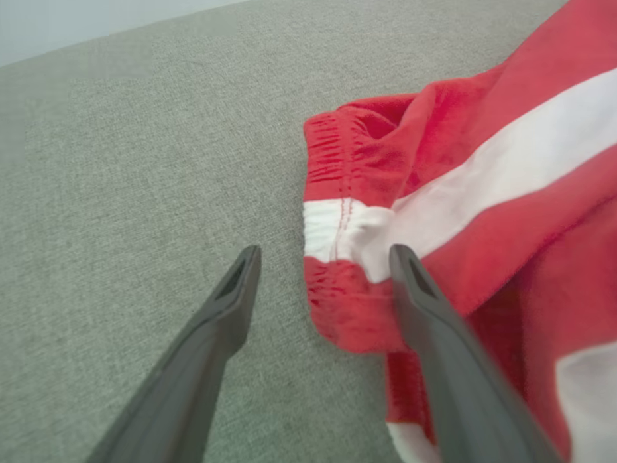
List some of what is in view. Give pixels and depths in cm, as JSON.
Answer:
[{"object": "garment", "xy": [494, 193], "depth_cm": 10.9}]

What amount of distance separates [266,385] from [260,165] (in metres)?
0.100

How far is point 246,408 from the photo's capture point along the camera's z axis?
10.6cm

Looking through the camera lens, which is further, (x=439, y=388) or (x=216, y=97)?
(x=216, y=97)

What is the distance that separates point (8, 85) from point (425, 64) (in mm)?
274

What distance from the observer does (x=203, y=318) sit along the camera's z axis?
0.077 m

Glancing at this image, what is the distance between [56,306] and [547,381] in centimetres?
16.6

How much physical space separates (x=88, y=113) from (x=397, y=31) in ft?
0.698

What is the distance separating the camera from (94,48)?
0.788 ft

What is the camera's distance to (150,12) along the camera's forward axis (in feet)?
1.233

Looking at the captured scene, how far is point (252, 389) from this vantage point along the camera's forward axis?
10.9cm

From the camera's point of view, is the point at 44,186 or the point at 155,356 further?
the point at 44,186

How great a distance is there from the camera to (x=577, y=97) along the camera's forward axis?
118 millimetres

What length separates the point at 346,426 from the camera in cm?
10.4

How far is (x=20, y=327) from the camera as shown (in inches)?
4.69

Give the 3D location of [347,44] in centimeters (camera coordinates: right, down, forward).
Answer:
(2.8, -13.0, 22.7)

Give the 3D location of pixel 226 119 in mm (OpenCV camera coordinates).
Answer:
(-44, -61, 180)

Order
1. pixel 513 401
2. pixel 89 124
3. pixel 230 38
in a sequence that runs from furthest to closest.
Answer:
pixel 230 38 → pixel 89 124 → pixel 513 401
